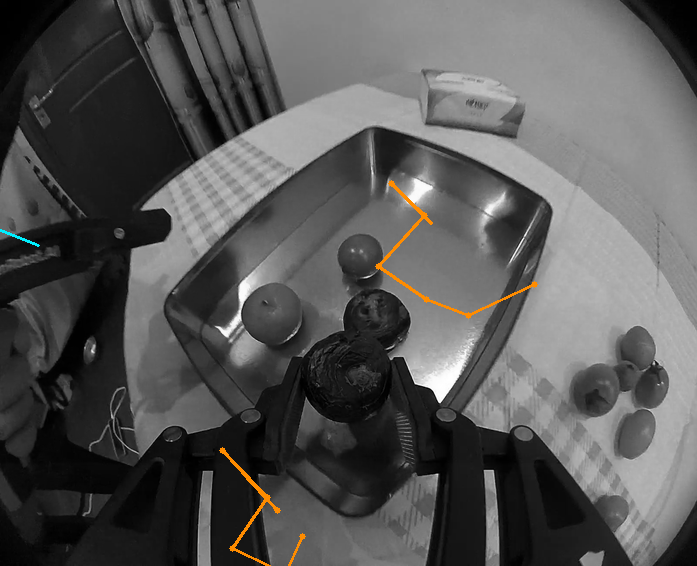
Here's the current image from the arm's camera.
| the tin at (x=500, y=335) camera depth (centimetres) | 11.5 |
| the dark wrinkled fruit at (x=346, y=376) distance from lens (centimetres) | 10.3 |
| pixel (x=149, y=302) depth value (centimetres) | 20.5 |
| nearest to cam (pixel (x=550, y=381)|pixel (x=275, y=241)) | pixel (x=550, y=381) |
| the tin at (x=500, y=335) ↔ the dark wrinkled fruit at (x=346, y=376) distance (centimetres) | 7.8 |
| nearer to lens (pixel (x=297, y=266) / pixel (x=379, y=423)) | pixel (x=379, y=423) |
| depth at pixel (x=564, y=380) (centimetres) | 13.2 |
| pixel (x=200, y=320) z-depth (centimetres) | 17.8 |
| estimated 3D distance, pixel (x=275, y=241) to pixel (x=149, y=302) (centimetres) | 13.9 |
